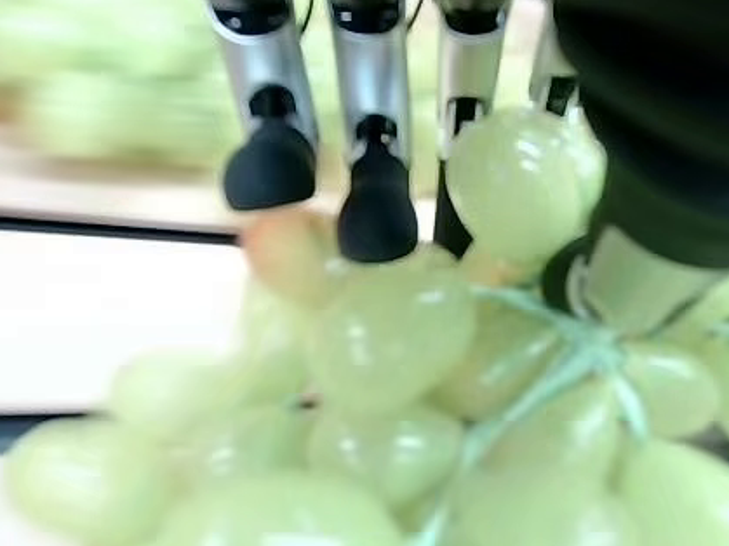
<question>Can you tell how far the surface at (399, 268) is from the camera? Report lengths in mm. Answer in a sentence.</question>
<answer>The surface at (399, 268) sits 110 mm from the camera.</answer>
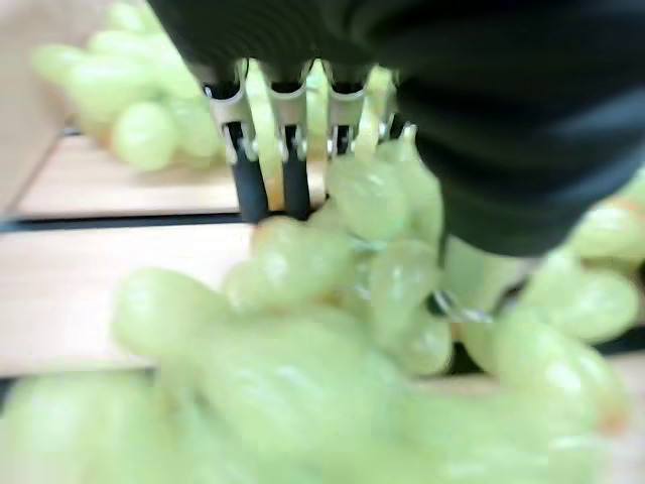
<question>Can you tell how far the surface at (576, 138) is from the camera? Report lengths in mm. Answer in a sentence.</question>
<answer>The surface at (576, 138) sits 45 mm from the camera.</answer>
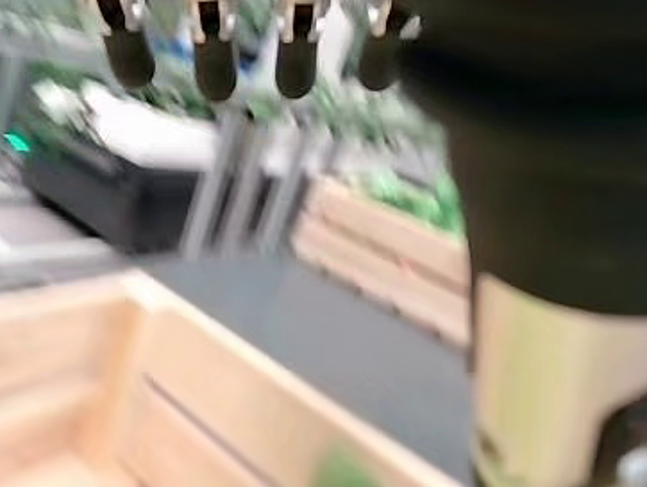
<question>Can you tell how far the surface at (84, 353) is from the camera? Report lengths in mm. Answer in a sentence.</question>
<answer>The surface at (84, 353) sits 325 mm from the camera.</answer>
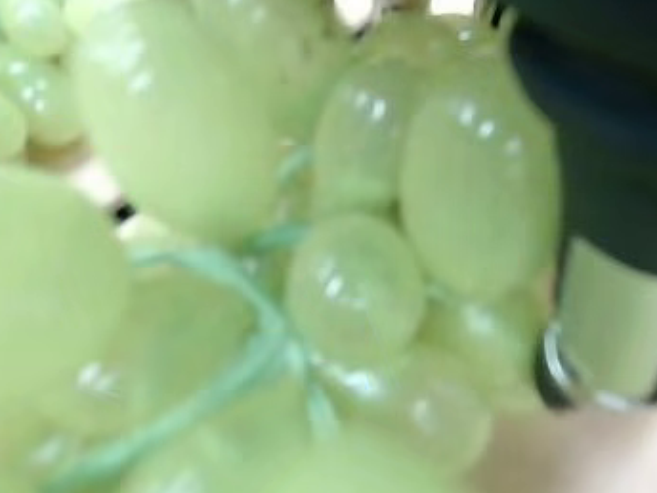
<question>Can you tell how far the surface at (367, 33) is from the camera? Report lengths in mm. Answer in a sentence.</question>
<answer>The surface at (367, 33) sits 133 mm from the camera.</answer>
